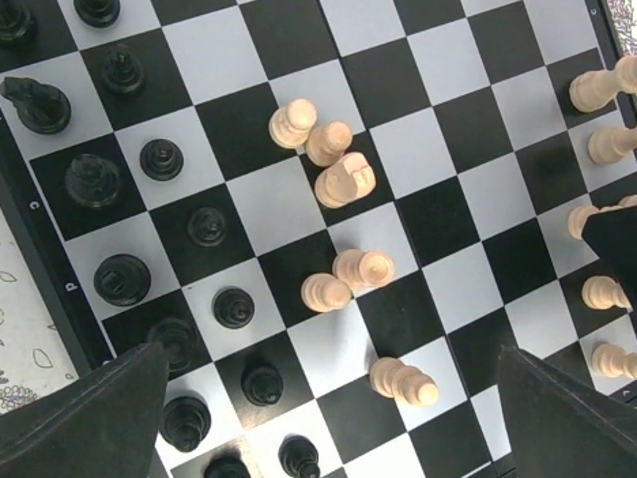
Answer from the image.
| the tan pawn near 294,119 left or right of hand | left |
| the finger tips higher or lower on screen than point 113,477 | higher |
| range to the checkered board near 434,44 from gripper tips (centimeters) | 17 |
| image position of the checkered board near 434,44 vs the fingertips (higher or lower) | higher |
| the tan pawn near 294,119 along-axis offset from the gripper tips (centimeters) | 10 |
